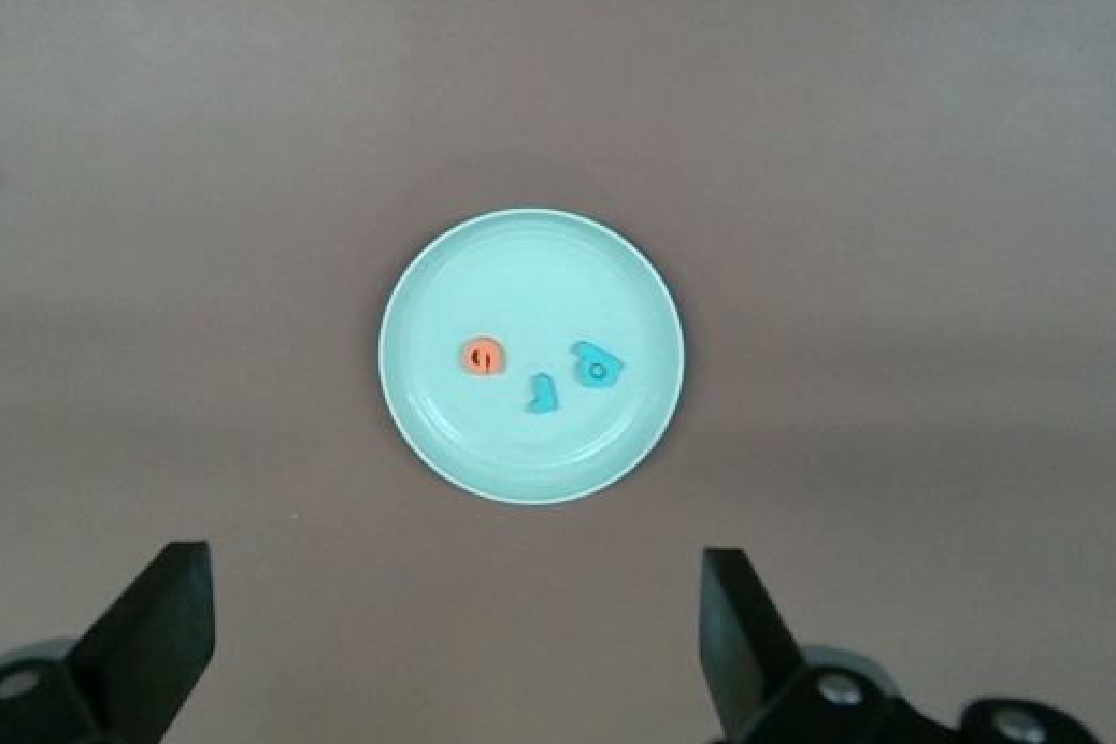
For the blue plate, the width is 0.20 m.
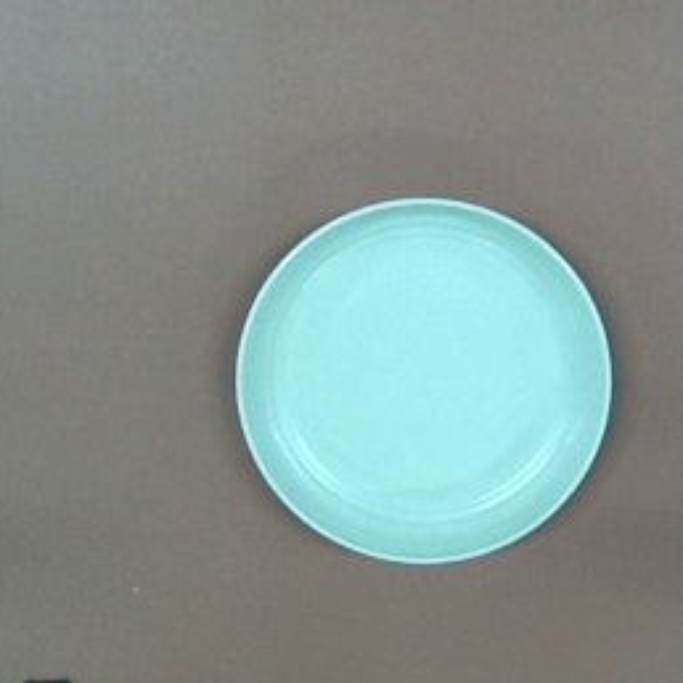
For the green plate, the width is 0.20 m.
